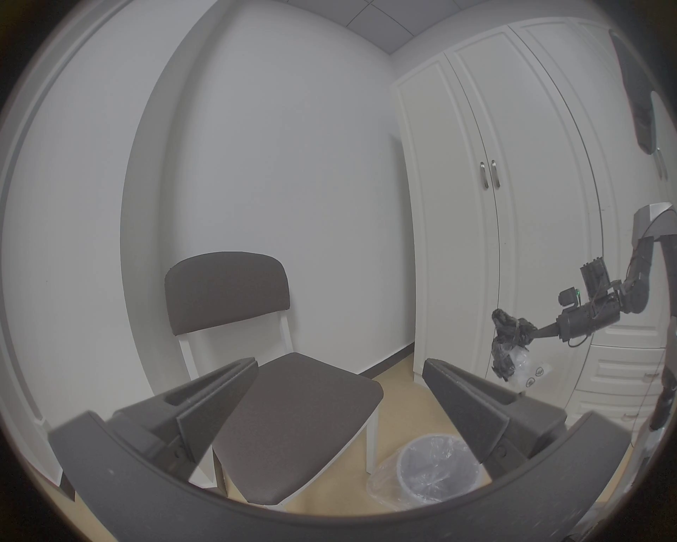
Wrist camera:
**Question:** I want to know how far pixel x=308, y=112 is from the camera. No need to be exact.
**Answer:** 73 cm

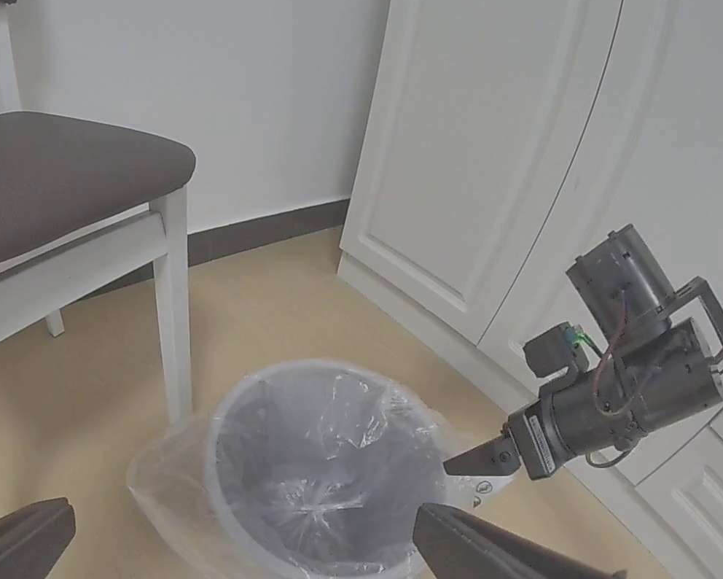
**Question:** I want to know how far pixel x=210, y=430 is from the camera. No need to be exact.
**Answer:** 29 cm

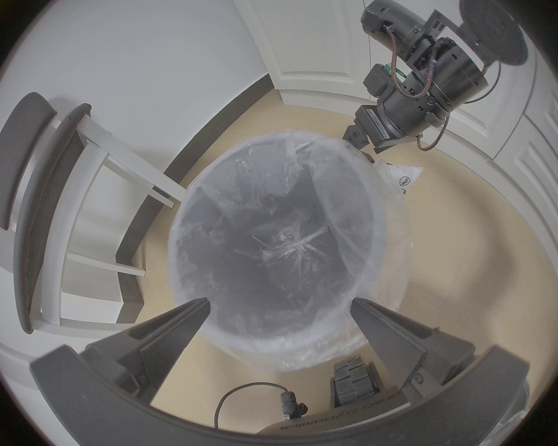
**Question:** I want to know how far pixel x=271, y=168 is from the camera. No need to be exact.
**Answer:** 20 cm

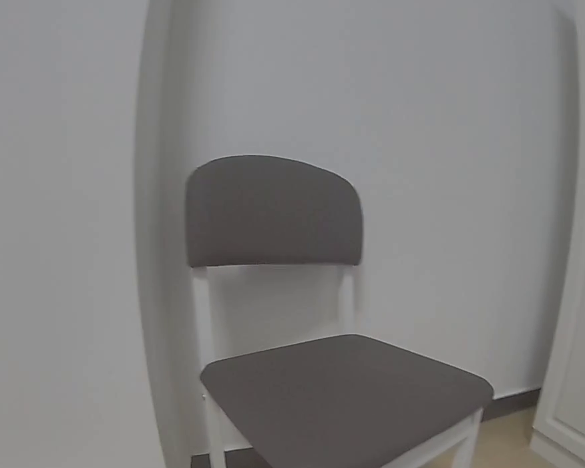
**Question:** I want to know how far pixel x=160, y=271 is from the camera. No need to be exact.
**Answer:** 73 cm

